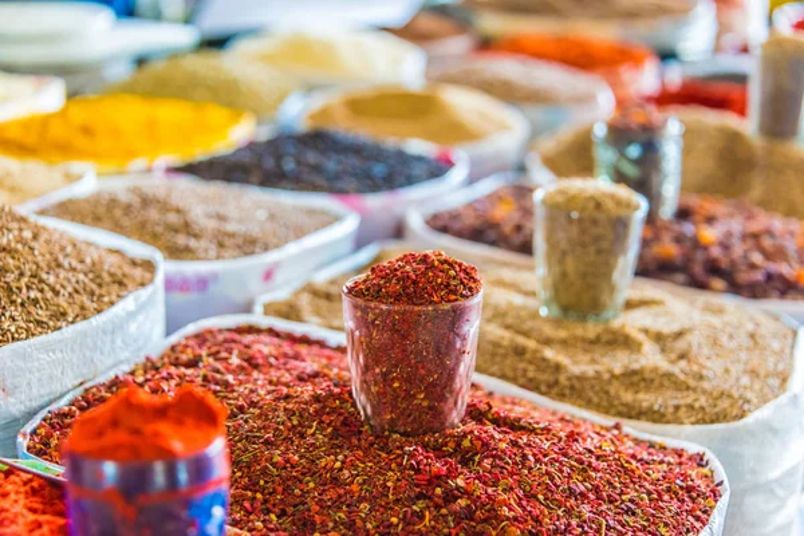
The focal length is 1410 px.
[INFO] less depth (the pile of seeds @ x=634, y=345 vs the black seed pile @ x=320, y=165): pile of seeds
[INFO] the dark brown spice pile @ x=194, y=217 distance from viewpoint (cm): 134
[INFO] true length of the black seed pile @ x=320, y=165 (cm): 30
